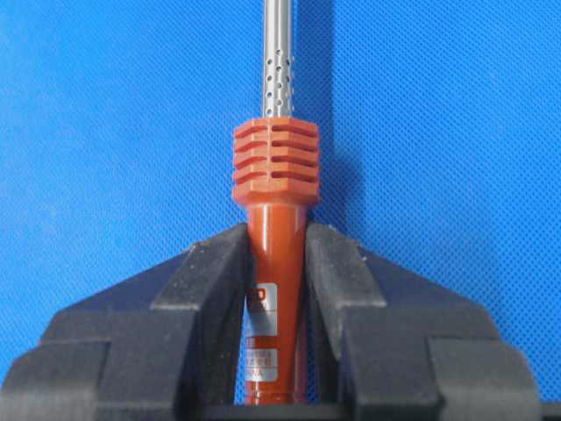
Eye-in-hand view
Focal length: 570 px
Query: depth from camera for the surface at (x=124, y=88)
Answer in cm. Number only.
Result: 17.9
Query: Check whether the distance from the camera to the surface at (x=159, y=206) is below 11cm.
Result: no
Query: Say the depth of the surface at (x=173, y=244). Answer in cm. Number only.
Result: 16.4
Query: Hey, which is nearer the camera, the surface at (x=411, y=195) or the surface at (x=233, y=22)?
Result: surface at (x=411, y=195)
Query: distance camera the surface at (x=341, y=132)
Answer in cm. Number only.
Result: 16.0
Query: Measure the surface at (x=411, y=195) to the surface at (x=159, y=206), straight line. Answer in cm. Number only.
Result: 7.2
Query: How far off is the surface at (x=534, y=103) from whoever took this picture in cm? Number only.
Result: 14.9
